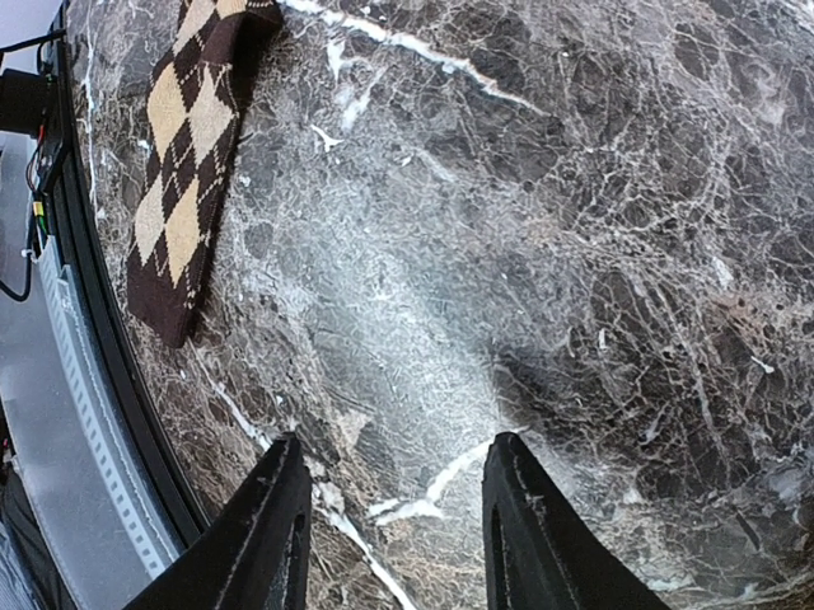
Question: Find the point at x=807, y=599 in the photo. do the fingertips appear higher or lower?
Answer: higher

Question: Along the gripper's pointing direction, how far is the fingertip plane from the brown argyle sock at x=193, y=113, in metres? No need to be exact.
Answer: 0.16 metres

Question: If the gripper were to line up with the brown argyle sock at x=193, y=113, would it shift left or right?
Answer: left

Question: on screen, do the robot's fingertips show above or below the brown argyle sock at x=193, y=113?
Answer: below

